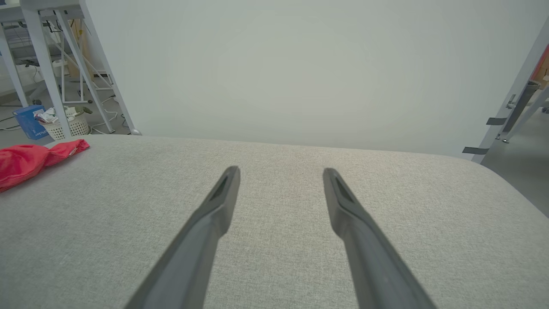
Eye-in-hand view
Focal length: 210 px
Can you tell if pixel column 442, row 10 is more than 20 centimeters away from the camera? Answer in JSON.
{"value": true}

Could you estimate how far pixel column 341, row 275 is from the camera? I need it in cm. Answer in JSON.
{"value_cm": 22.1}

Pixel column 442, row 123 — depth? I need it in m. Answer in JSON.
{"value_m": 0.557}

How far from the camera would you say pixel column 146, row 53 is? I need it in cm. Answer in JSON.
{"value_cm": 63.9}

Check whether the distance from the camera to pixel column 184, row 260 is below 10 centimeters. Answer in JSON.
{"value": true}

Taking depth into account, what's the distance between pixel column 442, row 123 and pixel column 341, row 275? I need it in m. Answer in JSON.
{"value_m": 0.554}

